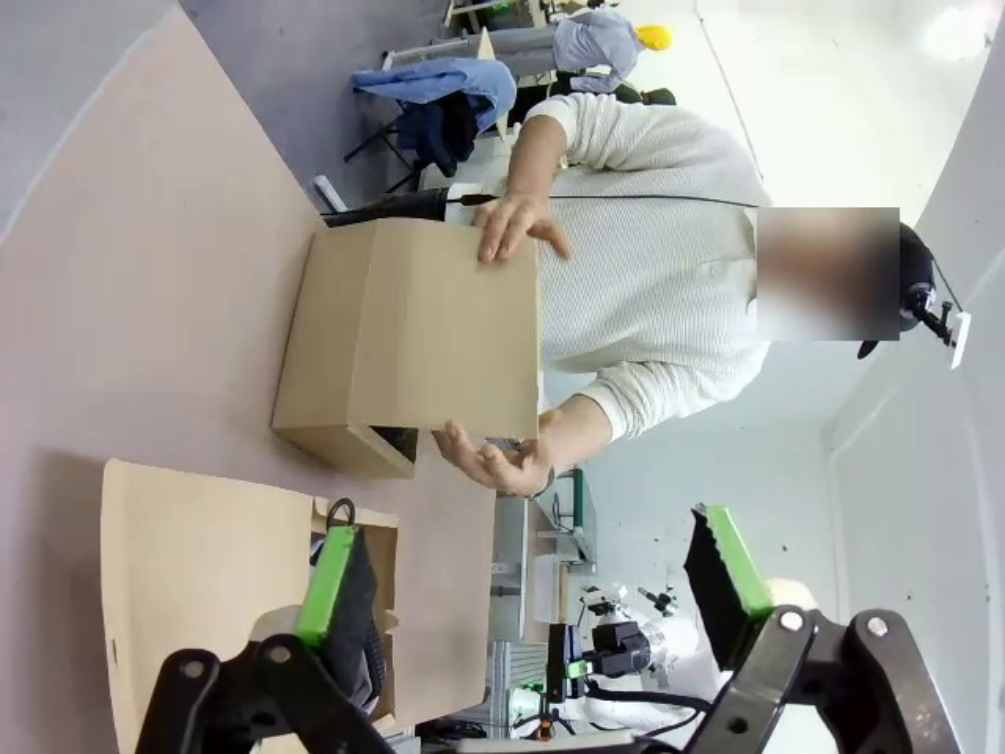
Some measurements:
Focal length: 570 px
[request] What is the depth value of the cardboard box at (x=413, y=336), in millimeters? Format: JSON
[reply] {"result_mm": 565}
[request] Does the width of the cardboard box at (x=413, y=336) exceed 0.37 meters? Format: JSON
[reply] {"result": false}
